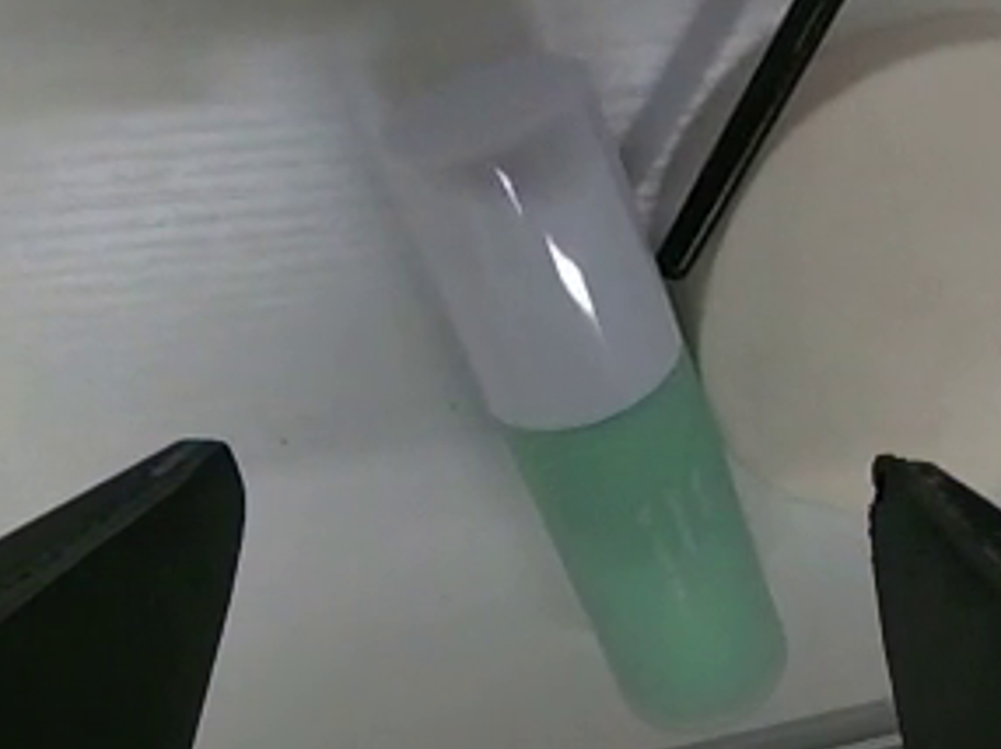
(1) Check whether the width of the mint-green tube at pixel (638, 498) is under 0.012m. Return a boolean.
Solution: False
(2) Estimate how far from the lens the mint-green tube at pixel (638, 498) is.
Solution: 0.206m
